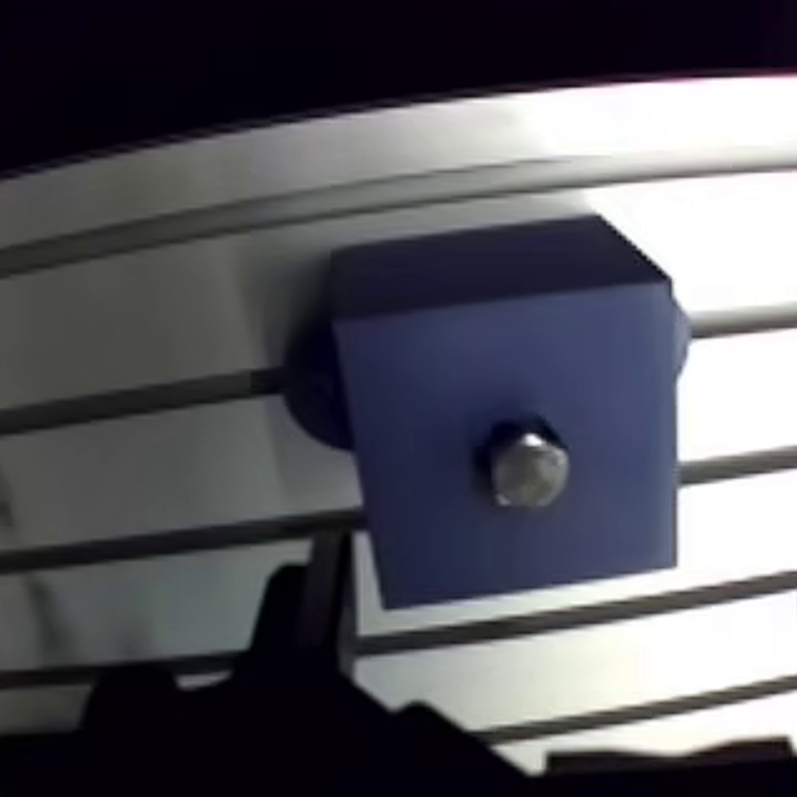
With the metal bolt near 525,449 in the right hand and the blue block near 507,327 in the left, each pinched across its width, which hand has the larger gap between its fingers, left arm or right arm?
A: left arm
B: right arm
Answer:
A
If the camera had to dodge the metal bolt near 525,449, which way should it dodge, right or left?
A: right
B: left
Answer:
B
